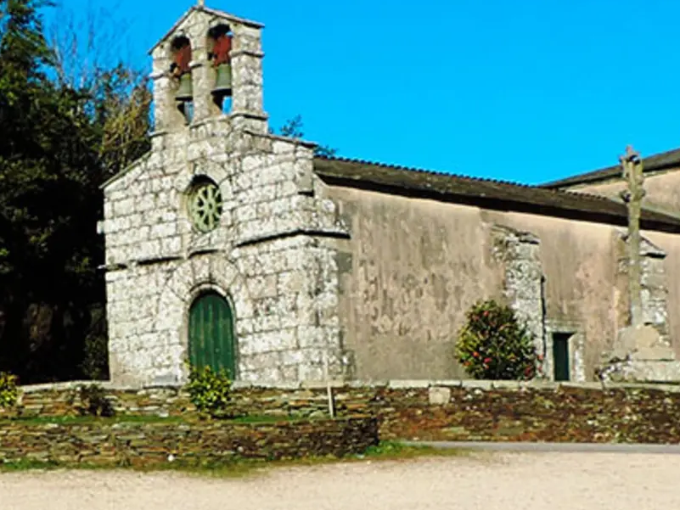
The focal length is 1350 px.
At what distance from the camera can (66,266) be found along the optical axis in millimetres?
31107

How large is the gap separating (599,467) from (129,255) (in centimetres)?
1414

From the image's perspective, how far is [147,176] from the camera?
27.7 meters

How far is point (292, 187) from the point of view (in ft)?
80.7

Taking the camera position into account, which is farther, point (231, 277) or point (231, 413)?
point (231, 277)

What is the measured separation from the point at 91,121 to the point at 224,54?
916 cm

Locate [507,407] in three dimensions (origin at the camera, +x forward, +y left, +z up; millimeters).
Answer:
(20293, -2521, -2304)

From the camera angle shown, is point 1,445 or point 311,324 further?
point 311,324

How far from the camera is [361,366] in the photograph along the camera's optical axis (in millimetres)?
24657

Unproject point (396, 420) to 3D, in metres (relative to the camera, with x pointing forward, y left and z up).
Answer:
(19.63, -0.83, -2.41)

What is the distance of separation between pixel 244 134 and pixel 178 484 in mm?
11836

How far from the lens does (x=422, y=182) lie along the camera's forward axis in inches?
1057

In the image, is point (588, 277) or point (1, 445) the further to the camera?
point (588, 277)

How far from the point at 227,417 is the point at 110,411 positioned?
3001 mm

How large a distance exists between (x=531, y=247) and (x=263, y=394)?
376 inches

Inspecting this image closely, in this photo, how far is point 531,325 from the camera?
26.9m

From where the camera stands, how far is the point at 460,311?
87.0 feet

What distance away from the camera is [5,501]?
13675 mm

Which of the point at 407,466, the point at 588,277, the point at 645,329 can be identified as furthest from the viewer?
the point at 588,277

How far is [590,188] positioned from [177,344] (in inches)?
576

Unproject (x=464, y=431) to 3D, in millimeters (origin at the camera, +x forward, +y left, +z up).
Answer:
(20086, -1862, -2635)

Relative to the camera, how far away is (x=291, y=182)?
80.8 ft

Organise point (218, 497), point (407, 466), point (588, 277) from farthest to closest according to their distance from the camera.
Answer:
point (588, 277) → point (407, 466) → point (218, 497)
